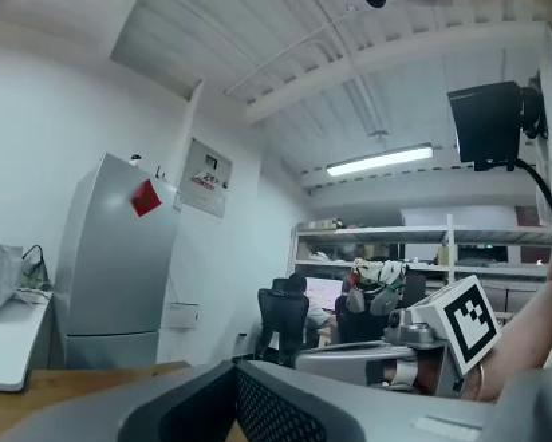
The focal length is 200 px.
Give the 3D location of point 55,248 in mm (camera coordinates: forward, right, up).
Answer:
(877, -1470, -102)

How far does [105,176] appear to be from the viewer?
2.414ft

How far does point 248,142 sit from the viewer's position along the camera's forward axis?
2.29 metres

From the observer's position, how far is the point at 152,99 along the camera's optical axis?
1613mm

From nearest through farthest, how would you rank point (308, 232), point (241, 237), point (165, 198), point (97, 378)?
1. point (97, 378)
2. point (165, 198)
3. point (241, 237)
4. point (308, 232)

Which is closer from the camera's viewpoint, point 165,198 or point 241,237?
point 165,198

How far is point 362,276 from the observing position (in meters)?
1.07

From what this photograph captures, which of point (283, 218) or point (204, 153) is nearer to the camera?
point (204, 153)

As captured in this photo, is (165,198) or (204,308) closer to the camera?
(165,198)

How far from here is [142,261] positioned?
87.7cm

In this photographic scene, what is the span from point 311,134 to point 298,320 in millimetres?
2305

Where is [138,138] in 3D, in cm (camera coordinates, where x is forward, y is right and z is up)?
(148.3, -112.6, 76.6)

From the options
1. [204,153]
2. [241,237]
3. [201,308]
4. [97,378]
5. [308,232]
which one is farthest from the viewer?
[308,232]

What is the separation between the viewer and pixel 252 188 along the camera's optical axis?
2.25 meters

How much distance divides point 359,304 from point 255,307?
169.4cm

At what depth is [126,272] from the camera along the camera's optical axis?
0.79 m

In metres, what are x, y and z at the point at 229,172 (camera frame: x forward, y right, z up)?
(1.988, -0.443, 0.494)

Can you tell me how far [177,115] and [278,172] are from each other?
5.511ft

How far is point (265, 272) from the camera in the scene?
2.65 m

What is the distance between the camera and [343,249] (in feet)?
11.31

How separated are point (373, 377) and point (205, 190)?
177.8 cm

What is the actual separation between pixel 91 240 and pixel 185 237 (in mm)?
849

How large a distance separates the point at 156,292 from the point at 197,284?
60.5 cm
